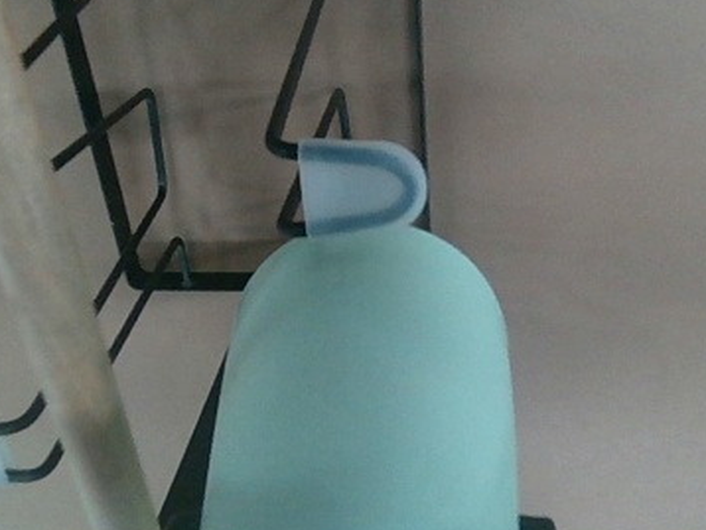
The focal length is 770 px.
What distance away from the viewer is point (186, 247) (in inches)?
13.28

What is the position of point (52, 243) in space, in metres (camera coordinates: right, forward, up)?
(-0.049, 0.130, 0.004)

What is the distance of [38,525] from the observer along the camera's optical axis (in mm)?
445

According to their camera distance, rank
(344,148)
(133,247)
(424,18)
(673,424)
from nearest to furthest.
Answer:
(344,148) < (424,18) < (133,247) < (673,424)

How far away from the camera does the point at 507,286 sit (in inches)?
12.93

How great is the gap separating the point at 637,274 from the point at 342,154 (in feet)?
0.662

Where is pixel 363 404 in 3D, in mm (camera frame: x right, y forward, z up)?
(2, 136, -25)

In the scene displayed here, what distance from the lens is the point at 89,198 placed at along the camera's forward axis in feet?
1.081

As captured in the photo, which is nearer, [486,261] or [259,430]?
[259,430]

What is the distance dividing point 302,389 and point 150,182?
20.2cm

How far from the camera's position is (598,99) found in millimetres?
282

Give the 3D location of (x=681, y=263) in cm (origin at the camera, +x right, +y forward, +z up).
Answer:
(13.9, 31.3, 0.1)

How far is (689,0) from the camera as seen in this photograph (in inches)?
10.26

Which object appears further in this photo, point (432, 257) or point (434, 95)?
point (434, 95)

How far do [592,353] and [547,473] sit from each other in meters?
0.078

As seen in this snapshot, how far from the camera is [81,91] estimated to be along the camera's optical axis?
0.295m

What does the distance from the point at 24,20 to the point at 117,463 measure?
20.4 cm

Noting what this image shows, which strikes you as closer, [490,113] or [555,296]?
[490,113]

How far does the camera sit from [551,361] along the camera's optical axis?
34.6 cm

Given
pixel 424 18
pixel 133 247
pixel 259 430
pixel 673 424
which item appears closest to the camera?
pixel 259 430

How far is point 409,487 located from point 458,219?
7.92 inches

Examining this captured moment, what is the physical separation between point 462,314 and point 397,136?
0.150 metres

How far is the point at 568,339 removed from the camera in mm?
339
